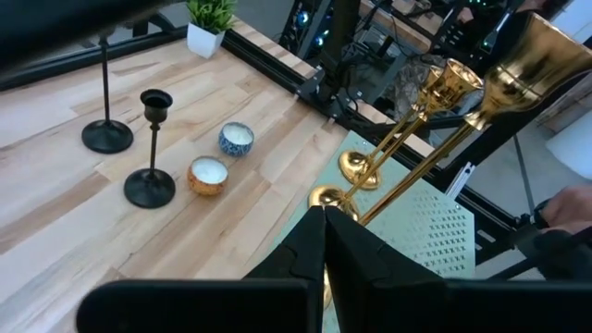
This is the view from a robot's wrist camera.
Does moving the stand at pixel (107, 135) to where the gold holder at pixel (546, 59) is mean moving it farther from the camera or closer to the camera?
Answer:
closer
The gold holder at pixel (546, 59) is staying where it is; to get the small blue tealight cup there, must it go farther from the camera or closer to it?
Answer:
closer
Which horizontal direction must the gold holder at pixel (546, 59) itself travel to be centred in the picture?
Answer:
left
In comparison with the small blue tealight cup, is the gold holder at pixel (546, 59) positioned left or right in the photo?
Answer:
right
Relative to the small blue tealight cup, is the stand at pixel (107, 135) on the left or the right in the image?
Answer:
left
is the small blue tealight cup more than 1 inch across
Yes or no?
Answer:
yes
